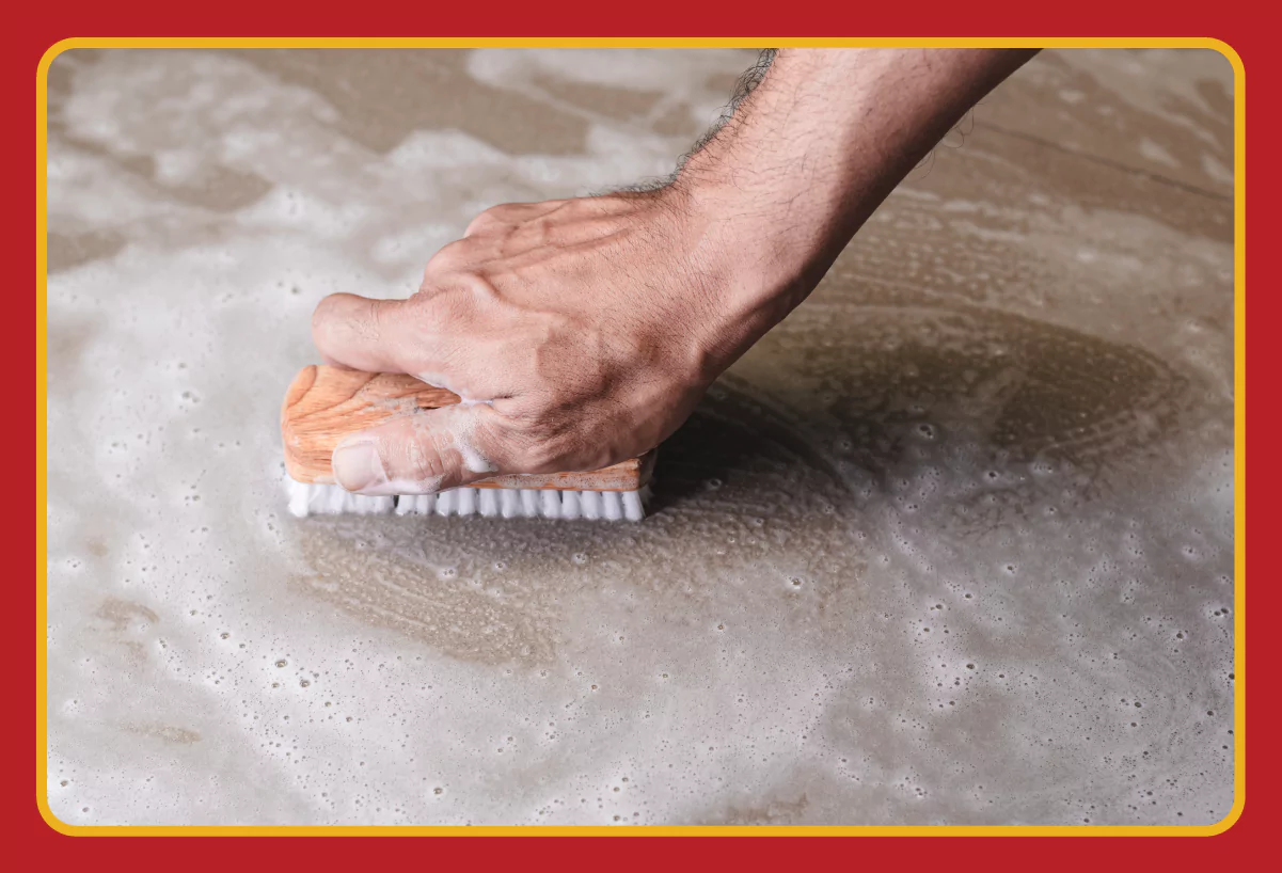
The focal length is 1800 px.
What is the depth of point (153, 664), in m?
0.684
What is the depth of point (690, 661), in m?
0.681
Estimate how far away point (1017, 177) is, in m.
0.867
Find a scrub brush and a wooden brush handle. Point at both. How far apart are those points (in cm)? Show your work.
Scrub brush: at (399, 396), depth ≈ 69.6 cm
Wooden brush handle: at (383, 401), depth ≈ 69.5 cm
Difference across the image ≈ 0.6 cm
Depth difference = 69.6 - 69.5 = 0.1 cm
Total distance = √(difference across the image² + depth difference²) = √(0.6² + 0.1²) = 0.6 cm
